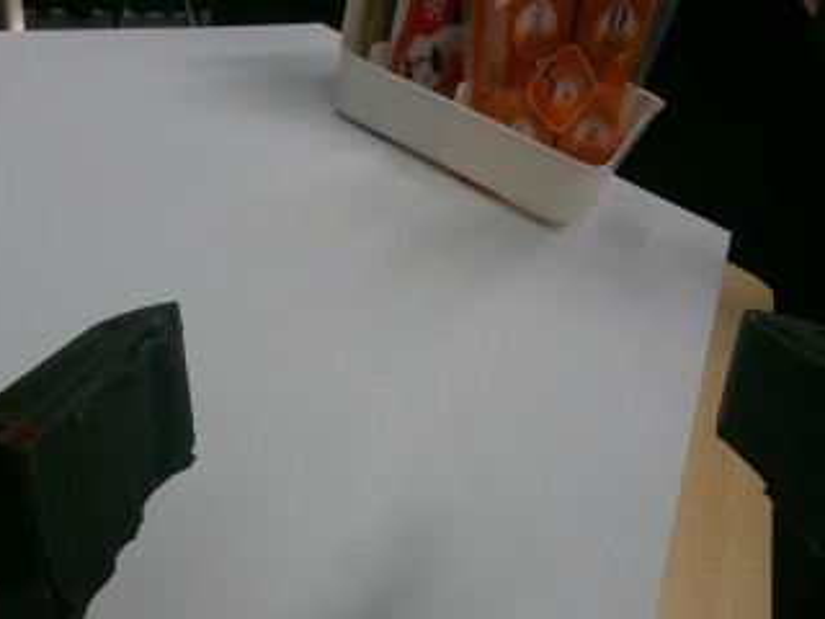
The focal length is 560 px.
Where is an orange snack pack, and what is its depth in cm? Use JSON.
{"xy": [426, 42], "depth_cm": 40.7}
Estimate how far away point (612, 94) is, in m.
0.369
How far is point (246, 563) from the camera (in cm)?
16.2
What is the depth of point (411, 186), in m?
0.390
